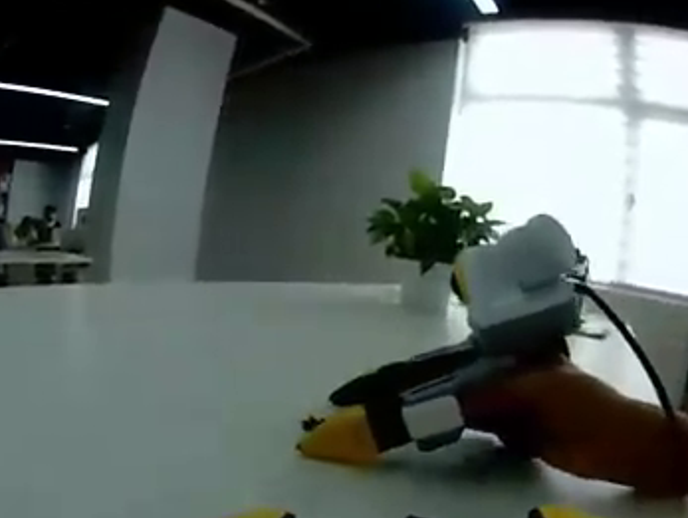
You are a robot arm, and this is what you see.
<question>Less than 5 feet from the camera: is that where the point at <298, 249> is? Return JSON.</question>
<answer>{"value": false}</answer>
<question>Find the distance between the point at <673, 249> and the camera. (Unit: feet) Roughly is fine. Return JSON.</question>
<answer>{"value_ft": 6}</answer>
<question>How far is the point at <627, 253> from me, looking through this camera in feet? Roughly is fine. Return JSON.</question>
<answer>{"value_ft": 6}</answer>
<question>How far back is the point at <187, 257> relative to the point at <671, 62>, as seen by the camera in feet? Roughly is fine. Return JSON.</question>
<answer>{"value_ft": 4}</answer>
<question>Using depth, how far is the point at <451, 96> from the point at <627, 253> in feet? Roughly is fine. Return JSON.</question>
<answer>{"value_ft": 5}</answer>
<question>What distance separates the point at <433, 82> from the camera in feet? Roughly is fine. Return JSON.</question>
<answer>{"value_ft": 9}</answer>
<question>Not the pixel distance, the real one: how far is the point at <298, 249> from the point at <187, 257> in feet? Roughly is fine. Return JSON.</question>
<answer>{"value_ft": 3}</answer>
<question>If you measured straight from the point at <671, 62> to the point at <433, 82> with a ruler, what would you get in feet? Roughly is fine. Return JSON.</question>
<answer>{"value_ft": 5}</answer>
